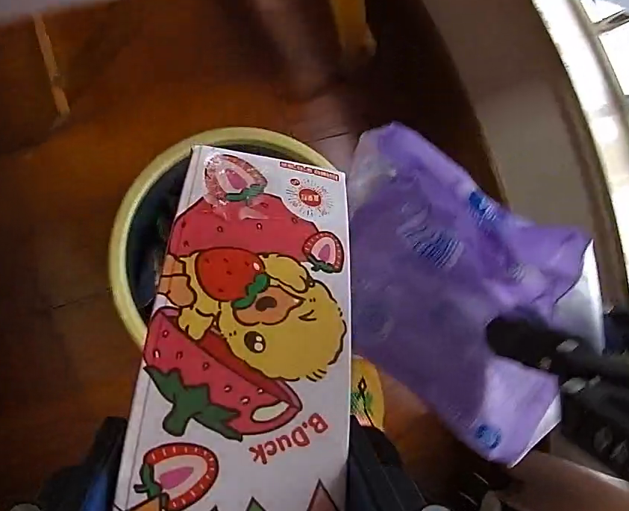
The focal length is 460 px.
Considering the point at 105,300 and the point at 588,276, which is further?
the point at 105,300

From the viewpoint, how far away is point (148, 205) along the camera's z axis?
0.390 meters

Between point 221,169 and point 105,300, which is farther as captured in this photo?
point 105,300

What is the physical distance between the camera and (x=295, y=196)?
132 millimetres

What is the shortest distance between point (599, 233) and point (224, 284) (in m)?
0.643

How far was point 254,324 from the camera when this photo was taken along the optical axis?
105 millimetres

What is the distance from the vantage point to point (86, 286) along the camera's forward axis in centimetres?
56.2

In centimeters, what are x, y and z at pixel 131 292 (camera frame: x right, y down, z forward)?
(-15.3, 3.0, 36.3)

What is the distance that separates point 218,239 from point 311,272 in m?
0.025

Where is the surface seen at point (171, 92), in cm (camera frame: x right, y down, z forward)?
(-20.1, -24.7, 63.2)

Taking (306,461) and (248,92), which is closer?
(306,461)

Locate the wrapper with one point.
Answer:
(450, 294)

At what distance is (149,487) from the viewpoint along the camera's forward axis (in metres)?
0.078

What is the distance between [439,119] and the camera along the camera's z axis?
82.2 cm

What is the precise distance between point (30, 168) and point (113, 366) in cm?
30.6

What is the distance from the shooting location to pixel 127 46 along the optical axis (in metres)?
0.612

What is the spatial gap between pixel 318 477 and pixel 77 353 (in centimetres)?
56.6

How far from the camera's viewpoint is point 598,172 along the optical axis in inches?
21.21
